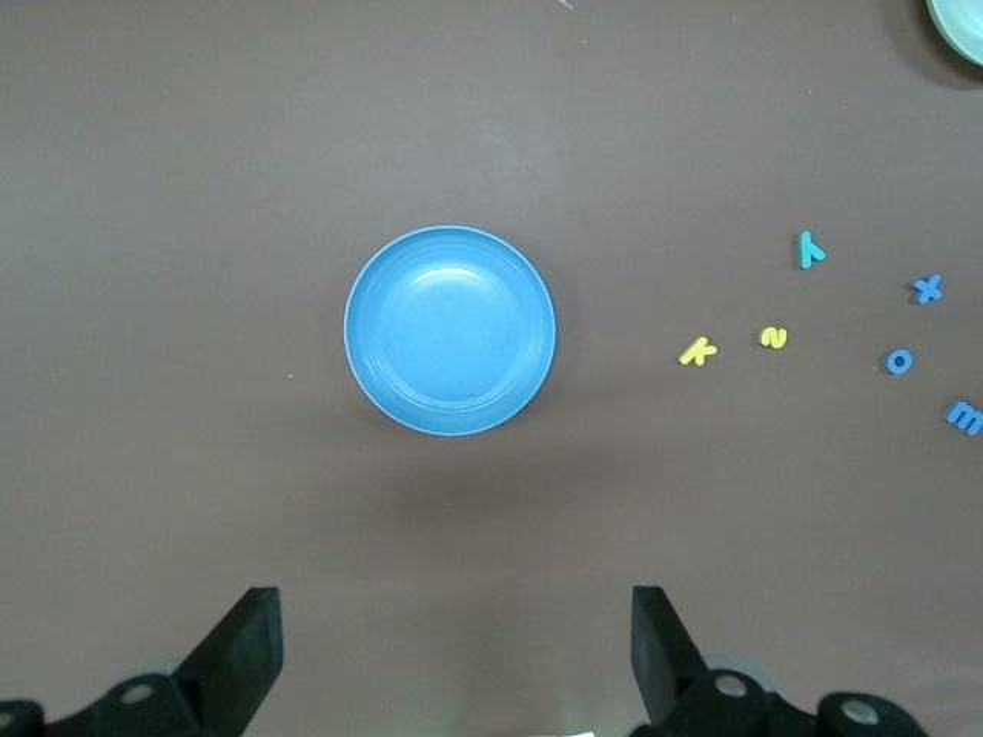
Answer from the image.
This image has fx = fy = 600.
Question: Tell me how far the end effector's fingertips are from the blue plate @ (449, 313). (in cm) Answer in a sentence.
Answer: It's 42.5 centimetres.

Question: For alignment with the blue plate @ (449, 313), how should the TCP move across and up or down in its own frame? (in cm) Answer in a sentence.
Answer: It's 3.5 centimetres left and 8.5 centimetres up in the gripper's frame.

